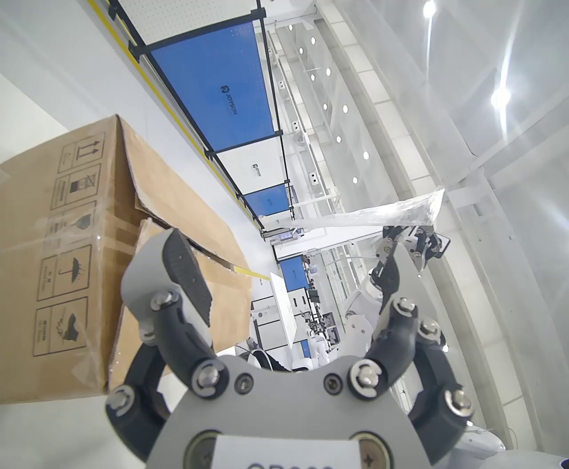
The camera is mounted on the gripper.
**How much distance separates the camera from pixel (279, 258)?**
8.19 metres

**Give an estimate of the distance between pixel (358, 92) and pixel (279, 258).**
7.84 metres

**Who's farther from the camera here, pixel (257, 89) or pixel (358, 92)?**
pixel (358, 92)

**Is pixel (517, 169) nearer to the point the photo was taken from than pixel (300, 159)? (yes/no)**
yes

